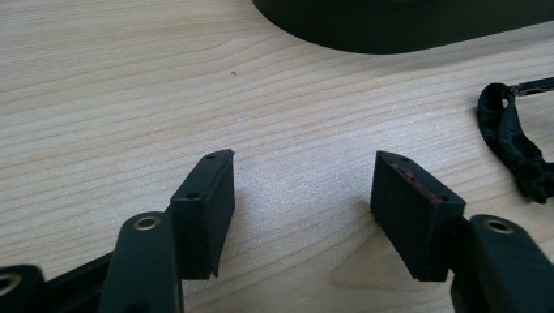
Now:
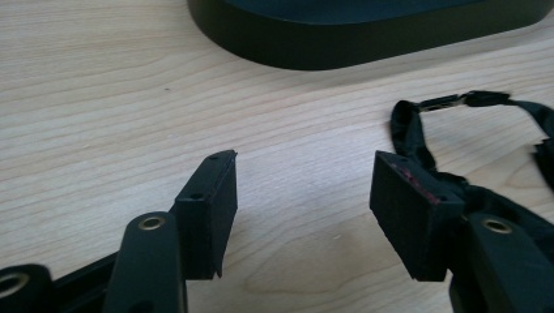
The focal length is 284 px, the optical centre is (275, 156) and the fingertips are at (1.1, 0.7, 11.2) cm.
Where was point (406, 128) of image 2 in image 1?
[499, 114]
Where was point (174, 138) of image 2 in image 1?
[244, 122]
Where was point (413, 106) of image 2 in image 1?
[510, 89]
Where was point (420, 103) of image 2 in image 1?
[517, 86]
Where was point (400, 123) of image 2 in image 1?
[490, 109]
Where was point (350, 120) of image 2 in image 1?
[430, 106]
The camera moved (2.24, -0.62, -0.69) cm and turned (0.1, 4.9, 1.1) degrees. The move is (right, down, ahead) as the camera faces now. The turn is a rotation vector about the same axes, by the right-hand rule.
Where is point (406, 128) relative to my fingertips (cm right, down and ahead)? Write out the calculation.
In image 1: (499, 114)
Lens distortion: small
Corrected for the turn = (499, 114) rotated by (-0.1, -4.9, -1.1) degrees = (461, 113)
Disparity in x = 461 - 406 = 55 px
Pixels from centre = 461 - 275 = 186 px
Depth = (focal length * move right - pixels from centre * move ahead) / disparity = (284 * 2.24 - 186 * (-0.69)) / 55 = (636.16 - (-128.34)) / 55 = 764.5 / 55 = 13.9 cm
Right of the camera = (x - centre x) * depth / focal length = (406 - 275) * 13.9 / 284 = 6.4 cm
Down from the camera = (y - centre y) * depth / focal length = (128 - 156) * 13.9 / 284 = -1.4 cm
Offset = (right, down, depth) - fingertips = (6.4, -1.4, 13.9) - (1.1, 0.7, 11.2) = (5.3, -2.1, 2.7) cm
Would the fingertips close on that exact spot? no
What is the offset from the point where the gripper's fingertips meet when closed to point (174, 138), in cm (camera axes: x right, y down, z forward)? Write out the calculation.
In image 1: (244, 122)
Lens distortion: small
Corrected for the turn = (244, 122) rotated by (-0.1, -4.9, -1.1) degrees = (218, 123)
Disparity in x = 218 - 174 = 44 px
Pixels from centre = 218 - 275 = -57 px
Depth = (focal length * move right - pixels from centre * move ahead) / disparity = (284 * 2.24 - (-57) * (-0.69)) / 44 = (636.16 - 39.33) / 44 = 596.83 / 44 = 13.6 cm
Right of the camera = (x - centre x) * depth / focal length = (174 - 275) * 13.6 / 284 = -4.8 cm
Down from the camera = (y - centre y) * depth / focal length = (138 - 156) * 13.6 / 284 = -0.9 cm
Offset = (right, down, depth) - fingertips = (-4.8, -0.9, 13.6) - (1.1, 0.7, 11.2) = (-5.9, -1.6, 2.4) cm
Would the fingertips close on that exact spot? no
